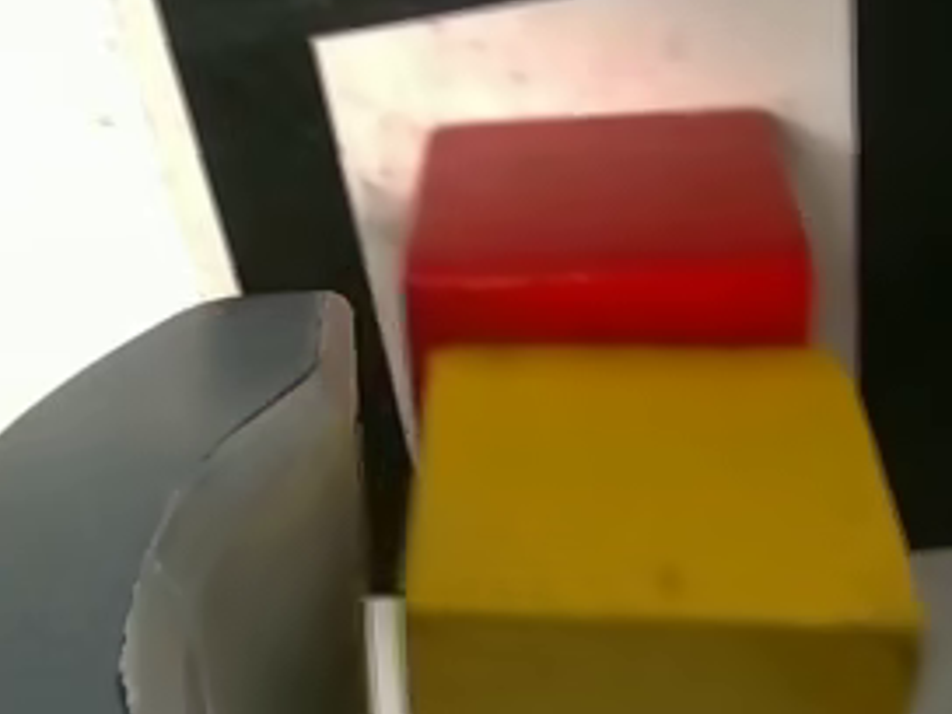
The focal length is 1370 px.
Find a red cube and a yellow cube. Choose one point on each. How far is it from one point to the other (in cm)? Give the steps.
Red cube: at (642, 225), depth ≈ 14.0 cm
Yellow cube: at (666, 617), depth ≈ 10.8 cm
Offset across the image ≈ 3.6 cm
Depth offset = 14.0 - 10.8 = 3.2 cm
Total distance = √(offset across the image² + depth offset²) = √(3.6² + 3.2²) = 4.8 cm
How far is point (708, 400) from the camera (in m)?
0.128
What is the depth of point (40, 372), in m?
0.197
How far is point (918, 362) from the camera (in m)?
0.178
